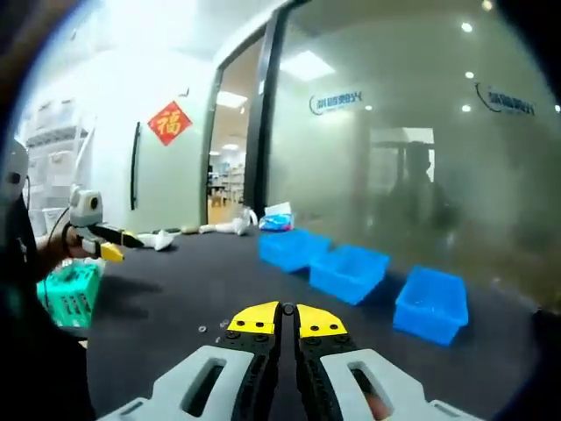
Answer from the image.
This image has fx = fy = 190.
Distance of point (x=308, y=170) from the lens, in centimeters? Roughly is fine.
about 73 centimeters
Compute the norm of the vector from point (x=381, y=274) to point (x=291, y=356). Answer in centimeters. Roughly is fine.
about 26 centimeters
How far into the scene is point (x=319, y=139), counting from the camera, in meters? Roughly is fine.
about 0.67 meters
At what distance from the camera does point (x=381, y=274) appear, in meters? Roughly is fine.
about 0.34 meters
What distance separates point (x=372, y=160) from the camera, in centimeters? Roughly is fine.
about 52 centimeters
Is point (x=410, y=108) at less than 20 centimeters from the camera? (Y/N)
N
